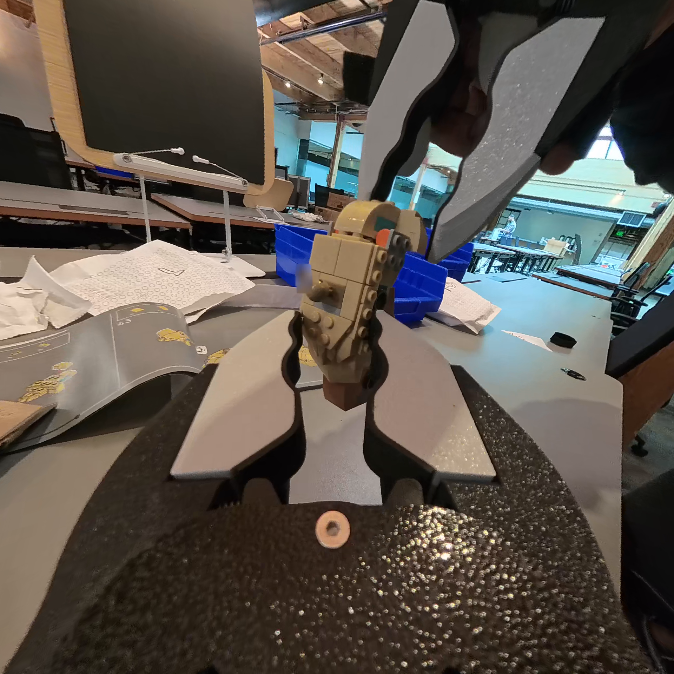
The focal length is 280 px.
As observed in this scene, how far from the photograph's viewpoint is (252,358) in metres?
0.10

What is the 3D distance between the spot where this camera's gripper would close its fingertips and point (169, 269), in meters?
0.35

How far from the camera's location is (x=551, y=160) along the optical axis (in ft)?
0.41

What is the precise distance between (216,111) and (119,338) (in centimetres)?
50.3

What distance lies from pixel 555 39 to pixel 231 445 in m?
0.17

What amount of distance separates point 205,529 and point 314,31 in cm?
569.8

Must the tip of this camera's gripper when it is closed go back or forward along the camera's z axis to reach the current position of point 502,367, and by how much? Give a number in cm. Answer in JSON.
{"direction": "forward", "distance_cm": 28.8}

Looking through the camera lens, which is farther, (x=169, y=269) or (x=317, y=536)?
(x=169, y=269)

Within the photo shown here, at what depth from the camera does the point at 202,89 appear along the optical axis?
497 mm

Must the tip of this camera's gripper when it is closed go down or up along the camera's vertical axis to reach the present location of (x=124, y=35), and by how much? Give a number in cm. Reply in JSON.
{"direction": "up", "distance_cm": 44.0}

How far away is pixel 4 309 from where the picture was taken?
10.52 inches

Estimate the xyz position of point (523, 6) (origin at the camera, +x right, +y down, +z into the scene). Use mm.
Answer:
(73, -129, 110)

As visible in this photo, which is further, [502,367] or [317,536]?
[502,367]

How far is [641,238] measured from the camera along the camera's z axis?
491.8cm

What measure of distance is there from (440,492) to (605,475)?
31.7 centimetres

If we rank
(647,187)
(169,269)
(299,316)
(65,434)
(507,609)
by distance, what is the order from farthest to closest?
1. (647,187)
2. (169,269)
3. (65,434)
4. (299,316)
5. (507,609)

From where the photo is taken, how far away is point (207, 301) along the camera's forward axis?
0.38 metres

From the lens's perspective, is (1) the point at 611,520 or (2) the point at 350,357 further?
(1) the point at 611,520

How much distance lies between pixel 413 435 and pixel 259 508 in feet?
0.13

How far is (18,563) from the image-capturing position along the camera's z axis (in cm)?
12.8

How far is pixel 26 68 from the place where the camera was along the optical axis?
4259 mm

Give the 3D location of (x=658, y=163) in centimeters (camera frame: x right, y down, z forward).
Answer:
(21.0, -11.3, 18.5)

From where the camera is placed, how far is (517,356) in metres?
0.48

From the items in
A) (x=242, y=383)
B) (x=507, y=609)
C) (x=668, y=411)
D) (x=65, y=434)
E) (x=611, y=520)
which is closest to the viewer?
(x=507, y=609)

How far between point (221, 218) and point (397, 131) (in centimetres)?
179.4

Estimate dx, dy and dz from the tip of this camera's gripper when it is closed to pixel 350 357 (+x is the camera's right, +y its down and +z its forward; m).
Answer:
(0.007, 0.020, -0.014)

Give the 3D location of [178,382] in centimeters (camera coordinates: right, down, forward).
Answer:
(-13.8, 3.9, 24.7)
